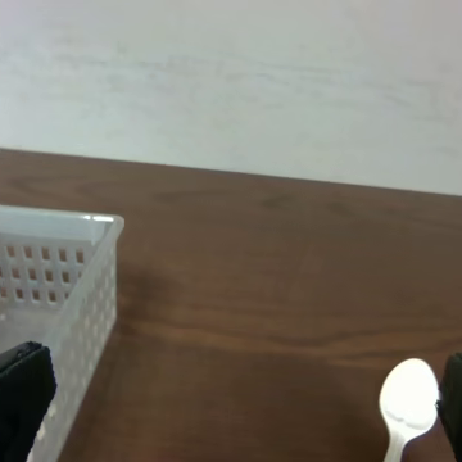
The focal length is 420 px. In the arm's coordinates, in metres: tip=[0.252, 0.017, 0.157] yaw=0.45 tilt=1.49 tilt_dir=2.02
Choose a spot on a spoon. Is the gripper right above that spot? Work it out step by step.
Spoon: pixel (408, 397)
Spot straight below the gripper: below the picture
Error right in the picture ~ 0.115 m
Error up in the picture ~ 0.126 m
Picture right, in the arm's axes = (cos(yaw), sin(yaw)) = (cos(0.45), sin(0.45)) = (0.900, 0.435)
Picture up, in the arm's axes = (-sin(yaw), cos(yaw)) = (-0.435, 0.900)
Move = error right * picture right + error up * picture up = 0.115 * (0.900, 0.435) + 0.126 * (-0.435, 0.900) = (0.049, 0.163) m
New position = tip + move = (0.252, 0.017) + (0.049, 0.163) = (0.301, 0.180) m
Length of the move = sqrt(0.049**2 + 0.163**2) = 0.170 m
Lined up (within 0.02 m)? 0.170 >= 0.02, so no
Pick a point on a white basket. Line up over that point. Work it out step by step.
White basket: pixel (0, 281)
Spot straight below the gripper: below the picture
Error right in the picture ~ -0.193 m
Error up in the picture ~ 0.201 m
Picture right, in the arm's axes = (cos(yaw), sin(yaw)) = (cos(0.45), sin(0.45)) = (0.900, 0.435)
Picture up, in the arm's axes = (-sin(yaw), cos(yaw)) = (-0.435, 0.900)
Move = error right * picture right + error up * picture up = -0.193 * (0.900, 0.435) + 0.201 * (-0.435, 0.900) = (-0.261, 0.097) m
New position = tip + move = (0.252, 0.017) + (-0.261, 0.097) = (-0.009, 0.114) m
Length of the move = sqrt((-0.261)**2 + 0.097**2) = 0.278 m
Already lined up (within 0.02 m)? 0.278 >= 0.02, so no
